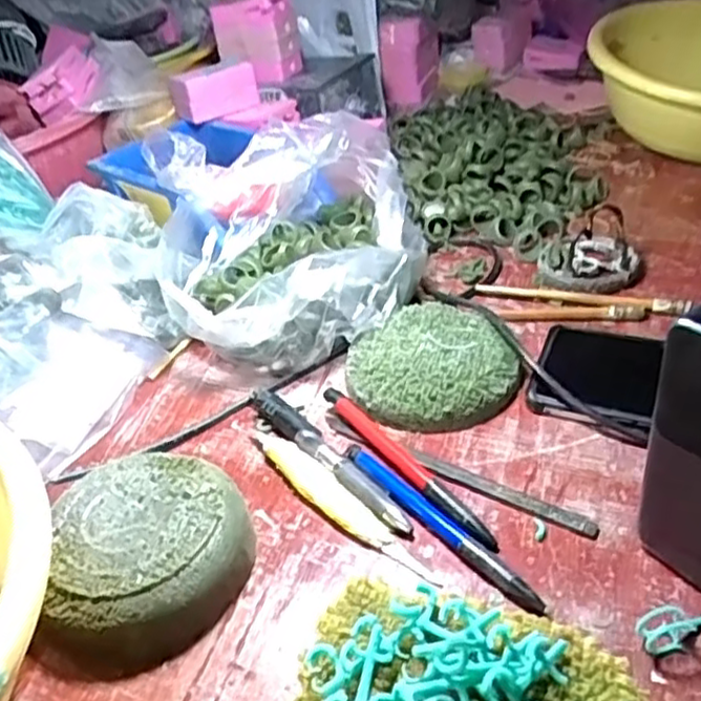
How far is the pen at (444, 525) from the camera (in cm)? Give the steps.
Opposite edges: (347, 448), (545, 613)
Physical size across the line of sight ~ 12.9 cm
Apparent size = sqrt((545 - 347)**2 + (613 - 448)**2) = 258 px
Focal length ~ 730 px
Depth = focal length * physical size / apparent size = 730 * 12.9 / 258 = 36.5 cm
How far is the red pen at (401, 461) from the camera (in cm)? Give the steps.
Opposite edges: (326, 391), (498, 550)
Physical size across the line of sight ~ 12.8 cm
Apparent size = sqrt((498 - 326)**2 + (550 - 391)**2) = 234 px
Depth = focal length * physical size / apparent size = 730 * 12.8 / 234 = 39.9 cm
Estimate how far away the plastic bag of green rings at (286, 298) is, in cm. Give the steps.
Opposite edges: (157, 246), (427, 246)
Physical size across the line of sight ~ 19.5 cm
Apparent size = 427 - 157 = 270 px
Depth = focal length * physical size / apparent size = 730 * 19.5 / 270 = 52.7 cm
